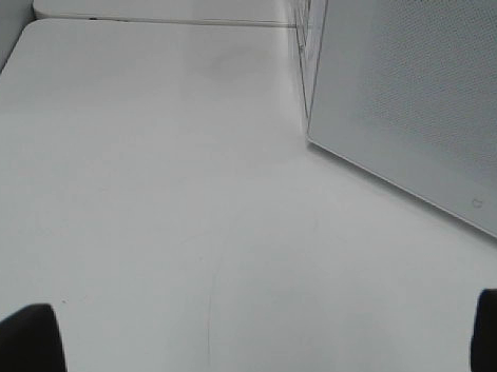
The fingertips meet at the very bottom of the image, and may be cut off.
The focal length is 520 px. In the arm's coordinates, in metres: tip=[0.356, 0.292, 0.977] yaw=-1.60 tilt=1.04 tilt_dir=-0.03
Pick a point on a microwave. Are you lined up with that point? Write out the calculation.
Microwave: pixel (472, 102)
Going straight down, the gripper lands: below the picture
Offset right in the picture ≈ 0.152 m
Offset up in the picture ≈ 0.265 m
Picture right, in the arm's axes = (cos(yaw), sin(yaw)) = (cos(-1.60), sin(-1.60)) = (-0.029, -1.000)
Picture up, in the arm's axes = (-sin(yaw), cos(yaw)) = (1.000, -0.029)
Move = offset right × picture right + offset up × picture up = 0.152 × (-0.029, -1.000) + 0.265 × (1.000, -0.029) = (0.261, -0.160) m
Goal = tip + move = (0.356, 0.292) + (0.261, -0.160) = (0.617, 0.132) m
Distance to move = √(0.261² + (-0.160)²) = 0.306 m
Lined up (within 0.02 m)? 0.306 ≥ 0.02, so no
